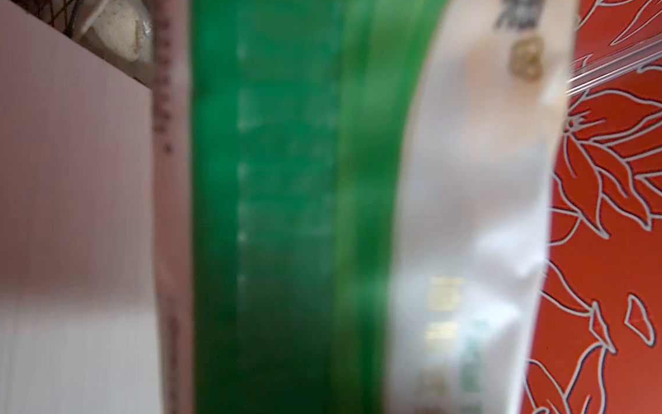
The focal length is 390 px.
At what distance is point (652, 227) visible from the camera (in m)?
0.76

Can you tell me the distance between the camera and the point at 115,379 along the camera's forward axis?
0.14m

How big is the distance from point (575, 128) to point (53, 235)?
918 millimetres

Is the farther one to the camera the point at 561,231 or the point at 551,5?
the point at 561,231

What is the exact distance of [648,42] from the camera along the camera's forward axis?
0.76 meters

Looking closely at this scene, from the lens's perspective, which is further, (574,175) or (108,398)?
(574,175)

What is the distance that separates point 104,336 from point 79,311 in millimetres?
13

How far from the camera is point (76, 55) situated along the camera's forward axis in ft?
0.56

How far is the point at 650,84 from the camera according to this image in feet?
2.55

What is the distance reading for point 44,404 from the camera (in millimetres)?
118

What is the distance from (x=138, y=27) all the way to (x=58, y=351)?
18.6cm

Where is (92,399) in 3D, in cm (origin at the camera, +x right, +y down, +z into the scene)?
(-8.2, 6.2, 13.0)

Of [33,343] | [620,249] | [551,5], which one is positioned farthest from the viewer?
[620,249]

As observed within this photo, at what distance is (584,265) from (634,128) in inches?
10.35

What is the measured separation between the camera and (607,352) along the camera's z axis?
2.498ft

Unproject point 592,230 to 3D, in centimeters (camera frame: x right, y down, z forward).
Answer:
(51.5, 4.5, 79.2)

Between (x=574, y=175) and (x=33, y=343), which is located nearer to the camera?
(x=33, y=343)

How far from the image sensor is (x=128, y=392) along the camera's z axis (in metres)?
0.14

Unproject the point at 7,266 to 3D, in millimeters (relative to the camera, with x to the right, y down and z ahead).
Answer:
(-103, 18, 121)

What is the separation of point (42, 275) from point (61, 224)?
0.02 meters

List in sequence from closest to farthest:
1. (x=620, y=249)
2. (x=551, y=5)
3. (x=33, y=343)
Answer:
1. (x=551, y=5)
2. (x=33, y=343)
3. (x=620, y=249)

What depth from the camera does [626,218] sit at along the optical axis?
773 mm

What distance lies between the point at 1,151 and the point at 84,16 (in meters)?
0.11
